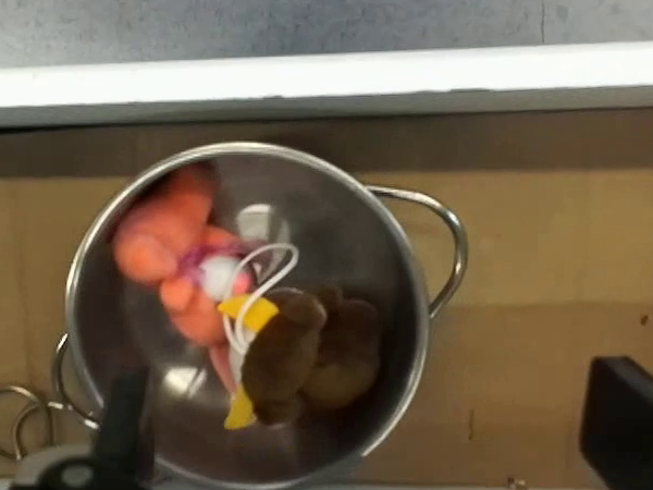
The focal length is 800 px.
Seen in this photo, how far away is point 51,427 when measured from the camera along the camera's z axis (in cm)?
32.2

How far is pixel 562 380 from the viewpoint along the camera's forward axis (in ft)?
1.060

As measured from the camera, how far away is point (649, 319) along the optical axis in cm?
31.8

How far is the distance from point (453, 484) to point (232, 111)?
17.6cm

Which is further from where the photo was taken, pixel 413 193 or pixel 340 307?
pixel 413 193

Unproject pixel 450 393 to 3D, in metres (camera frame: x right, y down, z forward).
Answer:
(0.049, 0.060, 0.323)

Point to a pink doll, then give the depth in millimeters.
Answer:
(164, 233), 278 millimeters

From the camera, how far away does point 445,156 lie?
309 mm

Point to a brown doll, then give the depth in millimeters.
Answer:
(295, 358), 266 millimeters

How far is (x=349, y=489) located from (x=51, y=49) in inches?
24.82

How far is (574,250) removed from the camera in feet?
1.029

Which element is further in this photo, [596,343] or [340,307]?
[596,343]

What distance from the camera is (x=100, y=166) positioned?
1.026 ft

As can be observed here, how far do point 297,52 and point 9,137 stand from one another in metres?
0.516

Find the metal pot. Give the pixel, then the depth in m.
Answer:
(246, 485), 0.276 m

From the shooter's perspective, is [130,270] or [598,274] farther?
[598,274]

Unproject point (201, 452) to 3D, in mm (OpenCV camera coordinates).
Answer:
(-45, 76, 284)

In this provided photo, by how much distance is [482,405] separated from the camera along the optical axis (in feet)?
1.066

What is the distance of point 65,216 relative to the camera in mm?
315

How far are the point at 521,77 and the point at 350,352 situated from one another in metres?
0.102
